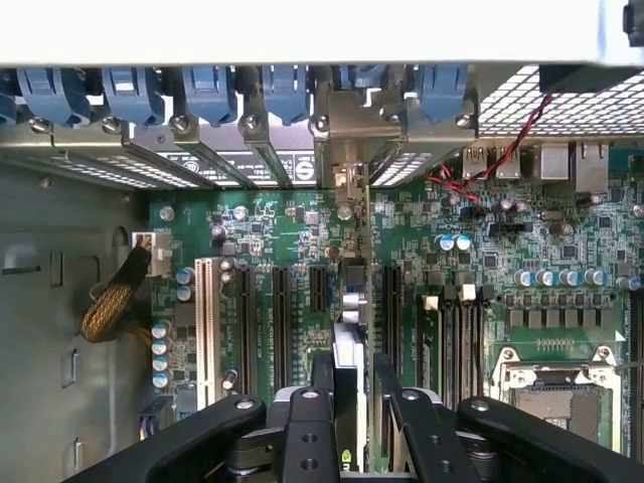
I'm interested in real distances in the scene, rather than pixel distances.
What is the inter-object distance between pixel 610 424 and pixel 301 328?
0.613 ft

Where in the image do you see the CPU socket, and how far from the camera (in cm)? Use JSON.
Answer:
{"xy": [554, 387], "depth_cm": 22.3}

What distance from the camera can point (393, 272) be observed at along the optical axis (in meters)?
0.219

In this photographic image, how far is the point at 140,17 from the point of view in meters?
0.070

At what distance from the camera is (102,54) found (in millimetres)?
70

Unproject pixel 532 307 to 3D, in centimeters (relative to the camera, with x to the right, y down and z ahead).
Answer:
(12.1, 3.5, 22.5)

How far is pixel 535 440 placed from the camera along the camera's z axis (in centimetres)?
8.5

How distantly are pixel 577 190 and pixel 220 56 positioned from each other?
191 mm

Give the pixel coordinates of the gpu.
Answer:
(347,347)

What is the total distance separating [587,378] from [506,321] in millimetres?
57

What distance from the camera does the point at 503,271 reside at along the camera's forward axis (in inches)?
8.83

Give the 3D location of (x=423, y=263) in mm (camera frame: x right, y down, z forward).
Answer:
(58, 10, 224)

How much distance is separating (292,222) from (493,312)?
12.6 cm

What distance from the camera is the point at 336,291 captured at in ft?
0.735

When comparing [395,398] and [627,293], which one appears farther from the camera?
[627,293]

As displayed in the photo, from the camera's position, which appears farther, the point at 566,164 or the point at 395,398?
the point at 566,164

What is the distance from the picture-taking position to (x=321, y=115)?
4.44 inches

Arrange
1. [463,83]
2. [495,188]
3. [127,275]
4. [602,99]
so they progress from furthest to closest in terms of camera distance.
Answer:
[495,188] → [127,275] → [602,99] → [463,83]

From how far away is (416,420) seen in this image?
9.2 cm
